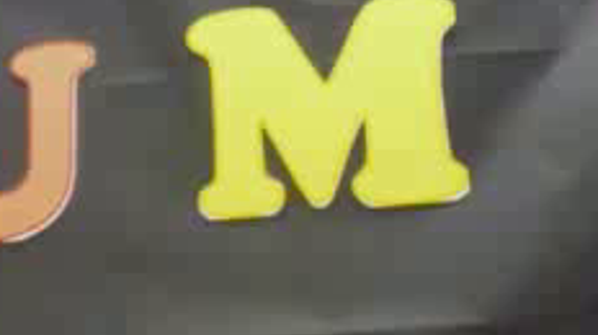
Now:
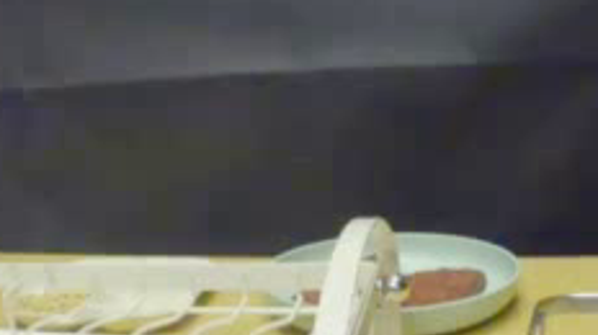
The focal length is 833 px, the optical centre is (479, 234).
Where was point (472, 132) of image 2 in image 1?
out of view
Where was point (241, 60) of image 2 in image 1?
[286, 321]
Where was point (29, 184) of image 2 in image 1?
out of view
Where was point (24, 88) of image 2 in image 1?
out of view
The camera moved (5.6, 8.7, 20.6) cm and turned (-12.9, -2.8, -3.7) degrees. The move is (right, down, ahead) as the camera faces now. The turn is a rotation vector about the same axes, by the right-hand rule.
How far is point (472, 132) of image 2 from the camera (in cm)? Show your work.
Match in image 1: out of view, so can't triangulate
Estimated depth ≈ 84.1 cm
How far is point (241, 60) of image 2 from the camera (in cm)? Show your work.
Match in image 1: (286, 321)
Lens distortion: too large to triangulate
Estimated depth ≈ 82.6 cm
